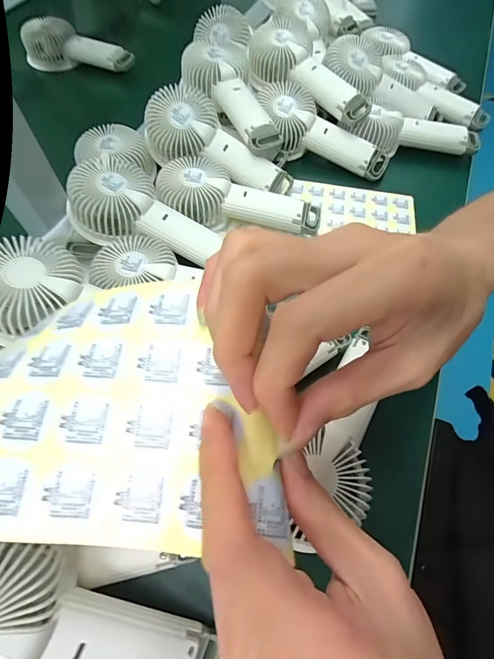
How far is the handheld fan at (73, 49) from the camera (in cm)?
53.3
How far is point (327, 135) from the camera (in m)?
0.409
